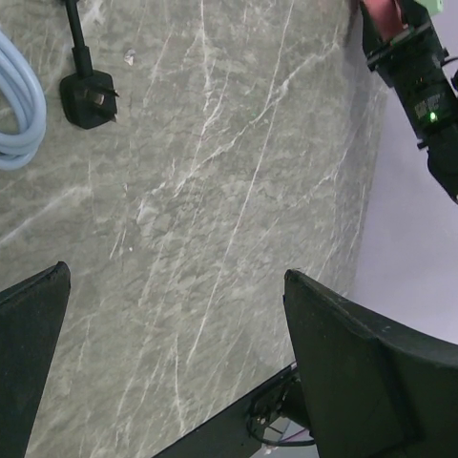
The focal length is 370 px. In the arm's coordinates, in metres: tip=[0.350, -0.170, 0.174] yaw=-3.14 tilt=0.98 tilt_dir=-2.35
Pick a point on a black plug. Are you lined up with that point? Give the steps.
Black plug: pixel (89, 94)
Spot straight below the gripper: (14, 216)
Error right in the picture ≈ 0.048 m
Error up in the picture ≈ 0.082 m
Picture right, in the arm's axes = (cos(yaw), sin(yaw)) = (cos(-3.14), sin(-3.14)) = (-1.000, -0.002)
Picture up, in the arm's axes = (-sin(yaw), cos(yaw)) = (0.002, -1.000)
Move = error right × picture right + error up × picture up = 0.048 × (-1.000, -0.002) + 0.082 × (0.002, -1.000) = (-0.048, -0.082) m
Target = tip + move = (0.350, -0.170) + (-0.048, -0.082) = (0.302, -0.252) m
Distance to move = √((-0.048)² + (-0.082)²) = 0.095 m
Lined up (within 0.02 m)? 0.095 ≥ 0.02, so no
